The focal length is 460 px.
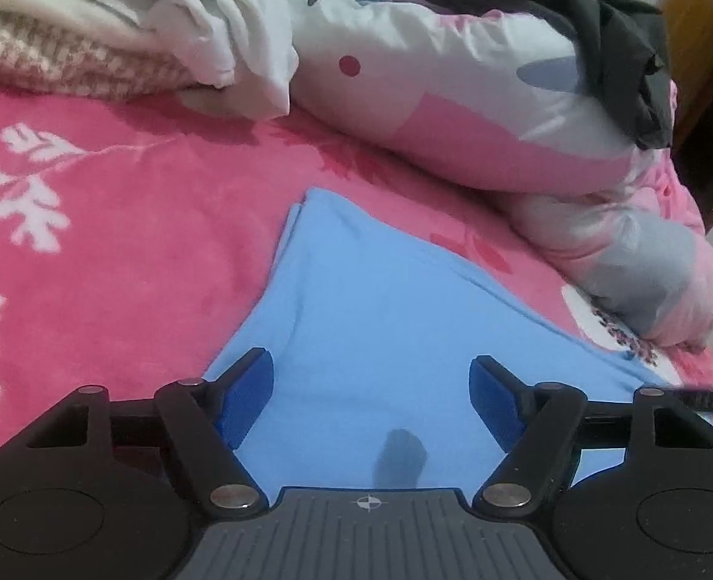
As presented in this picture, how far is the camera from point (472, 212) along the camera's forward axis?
1.631 ft

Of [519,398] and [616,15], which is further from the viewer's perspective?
[616,15]

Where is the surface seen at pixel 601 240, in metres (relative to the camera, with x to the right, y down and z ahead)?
(0.279, -0.053, 0.473)

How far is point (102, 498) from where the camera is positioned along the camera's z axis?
0.059 m

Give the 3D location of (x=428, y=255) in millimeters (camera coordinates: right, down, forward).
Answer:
(52, -24, 330)

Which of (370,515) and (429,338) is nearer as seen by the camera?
(370,515)

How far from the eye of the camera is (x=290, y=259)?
8.58 inches

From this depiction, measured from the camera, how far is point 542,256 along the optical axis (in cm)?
51.0

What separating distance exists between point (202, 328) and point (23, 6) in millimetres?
218

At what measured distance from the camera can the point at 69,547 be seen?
0.156 ft

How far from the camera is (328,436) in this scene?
0.155 meters

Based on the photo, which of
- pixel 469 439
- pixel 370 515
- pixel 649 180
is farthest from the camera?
pixel 649 180

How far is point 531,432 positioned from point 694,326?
0.589 metres

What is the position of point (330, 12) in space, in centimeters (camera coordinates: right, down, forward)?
(-2.6, -24.7, 36.1)

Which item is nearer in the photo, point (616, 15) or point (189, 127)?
point (189, 127)

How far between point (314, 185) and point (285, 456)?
0.772ft

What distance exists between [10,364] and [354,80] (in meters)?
0.358

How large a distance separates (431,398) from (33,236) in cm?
17.9

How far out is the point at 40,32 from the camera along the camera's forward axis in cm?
19.4

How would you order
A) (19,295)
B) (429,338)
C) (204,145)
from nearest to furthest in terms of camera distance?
(19,295)
(429,338)
(204,145)

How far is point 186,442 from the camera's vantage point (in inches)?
3.02

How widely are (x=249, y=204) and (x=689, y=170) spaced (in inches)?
106.90

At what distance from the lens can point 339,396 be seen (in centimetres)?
17.2
